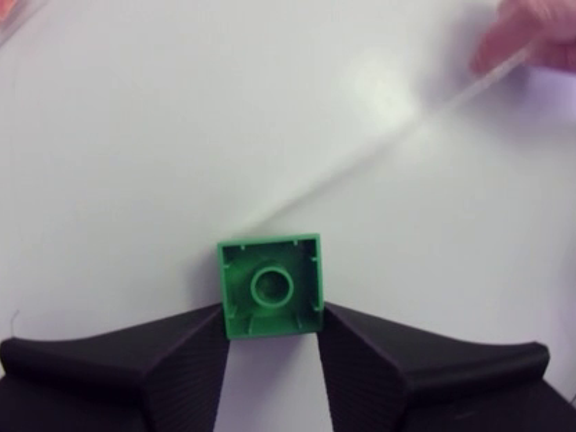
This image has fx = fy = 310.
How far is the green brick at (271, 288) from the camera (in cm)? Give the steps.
Actual size ≈ 3.1 cm
Edge pixels: (268, 239), (275, 335)
Size in pixels = √((275 − 268)² + (335 − 239)²) = 96 px
Distance from the camera = focal length × actual size / size in pixels = 310 × 3.1 / 96 = 10.0 cm
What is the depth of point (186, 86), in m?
0.115
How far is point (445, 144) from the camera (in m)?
0.126
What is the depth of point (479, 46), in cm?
11.9
